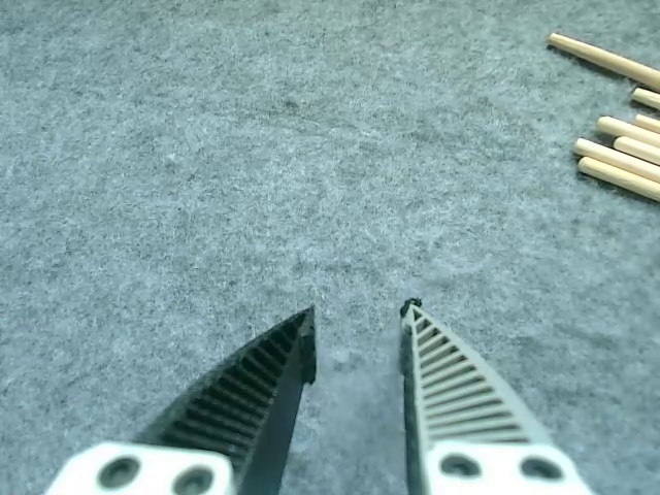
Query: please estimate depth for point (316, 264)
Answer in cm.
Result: 18.0 centimetres
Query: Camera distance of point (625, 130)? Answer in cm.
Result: 17.0 centimetres
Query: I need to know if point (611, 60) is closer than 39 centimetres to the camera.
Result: yes
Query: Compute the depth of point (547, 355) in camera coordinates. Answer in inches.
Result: 5.9 inches
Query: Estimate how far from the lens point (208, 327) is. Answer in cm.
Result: 17.8 centimetres
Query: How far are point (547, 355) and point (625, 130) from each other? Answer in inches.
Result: 3.5 inches
